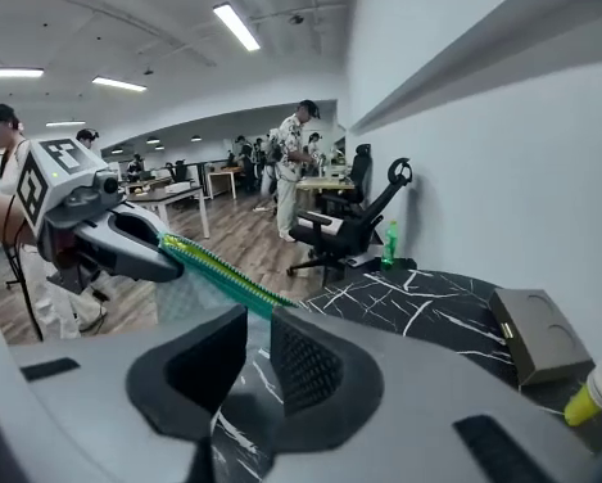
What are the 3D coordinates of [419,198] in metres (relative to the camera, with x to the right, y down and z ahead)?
(0.823, -0.272, 1.258)

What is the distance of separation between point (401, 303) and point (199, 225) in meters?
3.150

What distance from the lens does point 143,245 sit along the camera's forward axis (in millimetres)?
138

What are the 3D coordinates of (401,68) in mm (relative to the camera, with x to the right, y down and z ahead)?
(662, -992, 865)

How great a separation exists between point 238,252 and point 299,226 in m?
0.969

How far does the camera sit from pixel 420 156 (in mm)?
1163

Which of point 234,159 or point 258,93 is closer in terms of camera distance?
point 258,93

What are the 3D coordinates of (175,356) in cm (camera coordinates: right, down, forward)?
(-4.2, 4.2, 5.5)

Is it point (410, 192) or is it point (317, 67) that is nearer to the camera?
point (410, 192)

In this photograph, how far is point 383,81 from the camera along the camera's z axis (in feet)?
3.946

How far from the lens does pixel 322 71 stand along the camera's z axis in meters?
2.886

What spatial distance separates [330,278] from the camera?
174.5 centimetres

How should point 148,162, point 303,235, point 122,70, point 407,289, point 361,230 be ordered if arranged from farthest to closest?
1. point 148,162
2. point 122,70
3. point 303,235
4. point 361,230
5. point 407,289

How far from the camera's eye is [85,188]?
4.37 inches

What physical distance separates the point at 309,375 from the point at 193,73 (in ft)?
17.243

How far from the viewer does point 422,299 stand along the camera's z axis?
1.547 ft

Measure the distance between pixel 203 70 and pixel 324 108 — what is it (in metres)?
2.955

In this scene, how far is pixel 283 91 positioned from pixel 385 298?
13.359 ft

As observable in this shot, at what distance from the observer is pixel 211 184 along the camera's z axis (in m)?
4.683

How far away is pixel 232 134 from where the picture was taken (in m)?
4.306

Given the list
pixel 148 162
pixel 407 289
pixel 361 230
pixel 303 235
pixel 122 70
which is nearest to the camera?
pixel 407 289

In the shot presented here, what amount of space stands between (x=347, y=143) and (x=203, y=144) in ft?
12.235

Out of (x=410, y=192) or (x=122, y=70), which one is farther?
(x=122, y=70)
